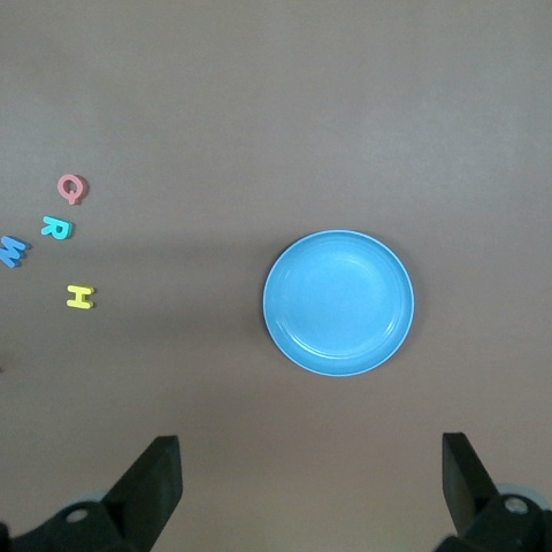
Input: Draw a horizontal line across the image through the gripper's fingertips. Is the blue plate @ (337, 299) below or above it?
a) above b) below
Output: a) above
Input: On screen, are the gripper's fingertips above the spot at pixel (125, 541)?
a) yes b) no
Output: a) yes
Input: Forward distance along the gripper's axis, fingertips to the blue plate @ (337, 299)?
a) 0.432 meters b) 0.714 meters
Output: a) 0.432 meters
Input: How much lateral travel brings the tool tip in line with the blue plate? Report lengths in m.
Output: Right by 0.009 meters.
